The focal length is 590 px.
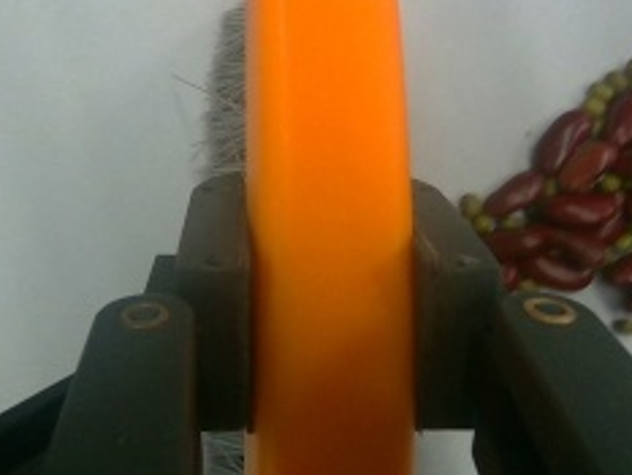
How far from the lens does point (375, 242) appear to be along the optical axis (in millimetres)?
81

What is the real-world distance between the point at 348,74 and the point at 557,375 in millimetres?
46

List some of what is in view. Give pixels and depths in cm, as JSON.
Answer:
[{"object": "handle", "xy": [326, 232], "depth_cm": 8.1}]

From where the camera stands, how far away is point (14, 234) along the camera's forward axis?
0.479 feet

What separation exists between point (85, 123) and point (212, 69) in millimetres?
36

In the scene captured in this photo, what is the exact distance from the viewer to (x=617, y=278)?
0.434 ft

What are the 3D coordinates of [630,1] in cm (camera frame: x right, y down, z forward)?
(7.2, -5.5, 14.1)

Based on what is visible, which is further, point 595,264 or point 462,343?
point 595,264

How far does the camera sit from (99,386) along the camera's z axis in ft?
0.19

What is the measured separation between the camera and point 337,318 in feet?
0.26

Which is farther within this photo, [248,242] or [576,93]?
[576,93]

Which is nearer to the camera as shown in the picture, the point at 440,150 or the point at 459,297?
the point at 459,297

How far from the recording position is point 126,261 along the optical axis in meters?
0.14

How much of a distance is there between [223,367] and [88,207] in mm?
86

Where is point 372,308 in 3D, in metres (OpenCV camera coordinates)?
(0.007, 0.010, 0.081)

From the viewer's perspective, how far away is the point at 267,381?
0.262 ft

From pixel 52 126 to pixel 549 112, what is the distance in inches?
4.83

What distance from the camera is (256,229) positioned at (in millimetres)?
83
